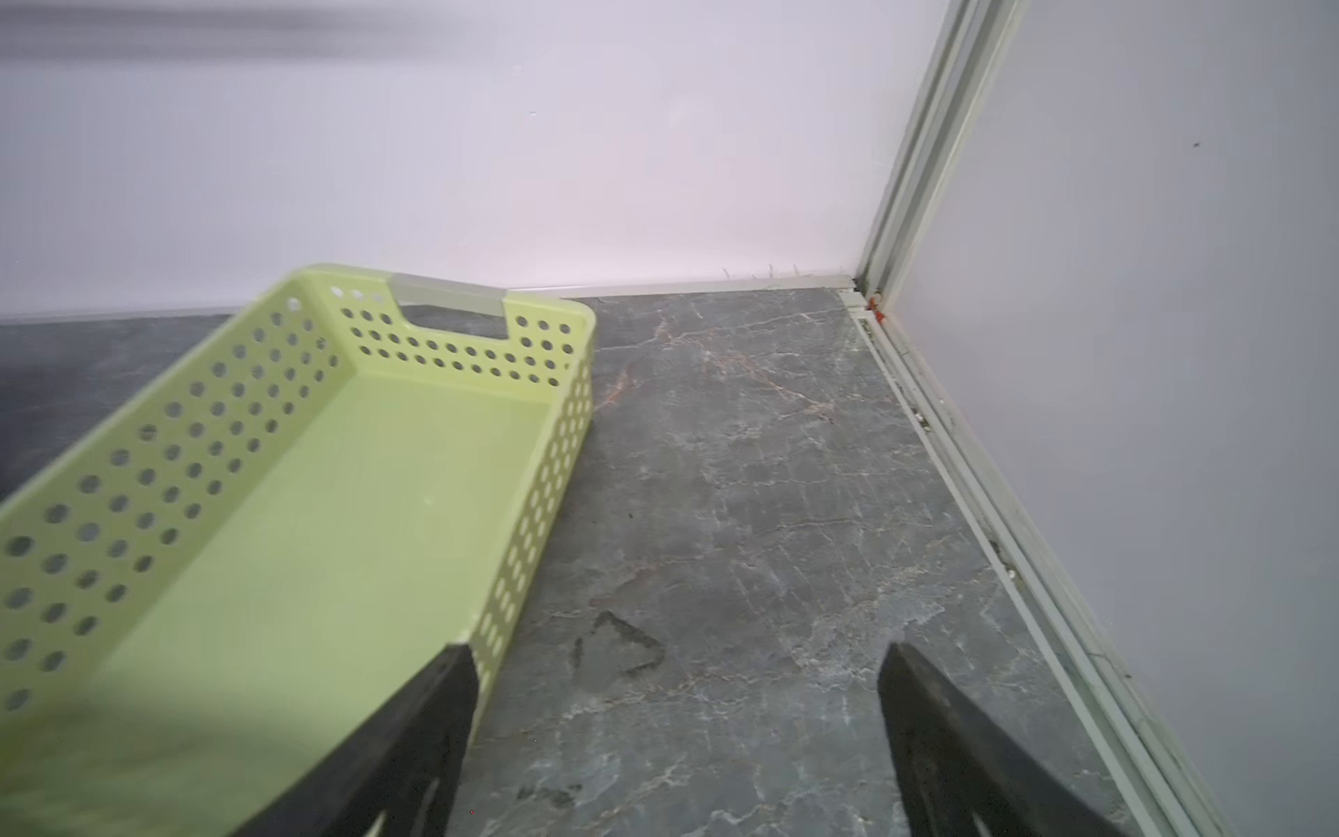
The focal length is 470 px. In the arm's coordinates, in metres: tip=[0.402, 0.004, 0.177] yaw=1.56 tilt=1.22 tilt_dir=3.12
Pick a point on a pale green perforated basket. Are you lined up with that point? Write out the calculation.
Pale green perforated basket: at (182, 464)
Where the gripper would land, going straight down: (665, 785)
Error right in the image ≈ -0.264 m
Error up in the image ≈ 0.126 m
Image right, in the arm's axes = (cos(yaw), sin(yaw)) = (cos(1.56), sin(1.56)) = (0.011, 1.000)
Image up, in the arm's axes = (-sin(yaw), cos(yaw)) = (-1.000, 0.011)
Move = error right · image right + error up · image up = -0.264 · (0.011, 1.000) + 0.126 · (-1.000, 0.011) = (-0.129, -0.263) m
New position = tip + move = (0.402, 0.004) + (-0.129, -0.263) = (0.273, -0.259) m
Distance to move = √((-0.129)² + (-0.263)²) = 0.293 m
Lined up (within 0.02 m)? 0.293 ≥ 0.02, so no
